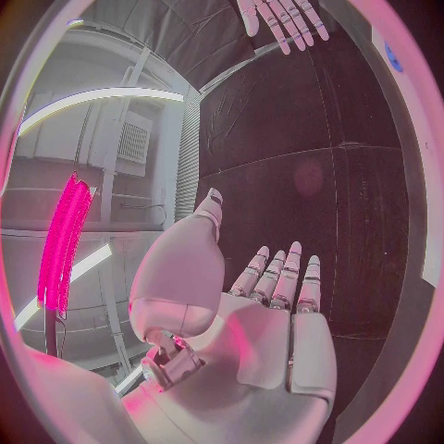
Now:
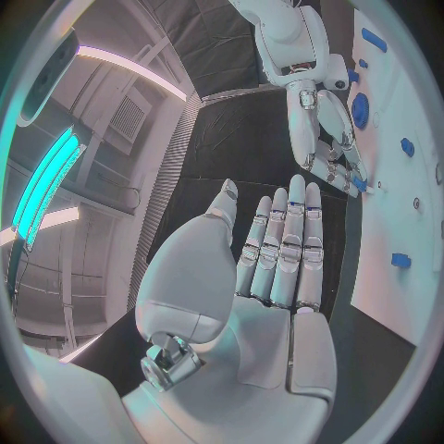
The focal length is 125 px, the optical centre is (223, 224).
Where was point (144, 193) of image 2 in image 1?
[168, 206]
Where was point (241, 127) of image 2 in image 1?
[250, 101]
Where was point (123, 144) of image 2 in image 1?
[136, 168]
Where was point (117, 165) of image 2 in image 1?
[135, 190]
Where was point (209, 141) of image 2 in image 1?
[220, 130]
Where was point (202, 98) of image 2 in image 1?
[199, 90]
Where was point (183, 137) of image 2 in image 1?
[192, 136]
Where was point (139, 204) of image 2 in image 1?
[166, 219]
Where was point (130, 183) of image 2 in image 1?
[153, 201]
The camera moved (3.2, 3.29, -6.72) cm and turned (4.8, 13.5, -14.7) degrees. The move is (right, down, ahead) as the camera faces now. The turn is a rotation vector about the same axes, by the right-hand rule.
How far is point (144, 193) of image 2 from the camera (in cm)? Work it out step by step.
In image 1: (168, 206)
Lens distortion: too large to triangulate
Depth by eye ≈ 131.9 cm
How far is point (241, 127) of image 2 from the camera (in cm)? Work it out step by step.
In image 1: (250, 101)
Lens distortion: too large to triangulate
Depth by eye ≈ 86.4 cm
